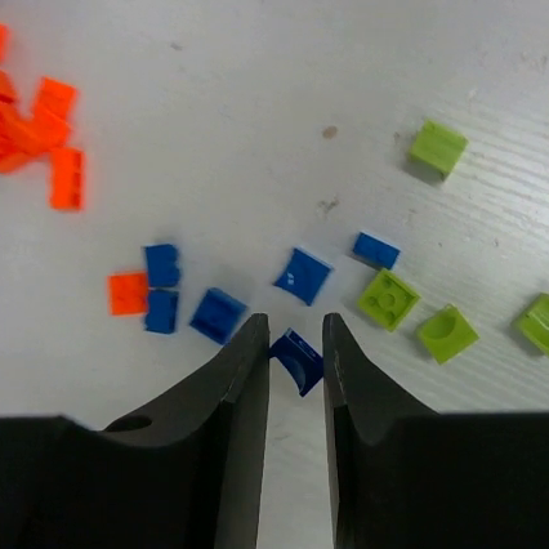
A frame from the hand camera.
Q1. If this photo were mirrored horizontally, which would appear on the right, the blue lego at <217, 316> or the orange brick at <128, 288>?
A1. the orange brick

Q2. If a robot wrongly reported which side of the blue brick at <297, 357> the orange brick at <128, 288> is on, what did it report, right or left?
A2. right

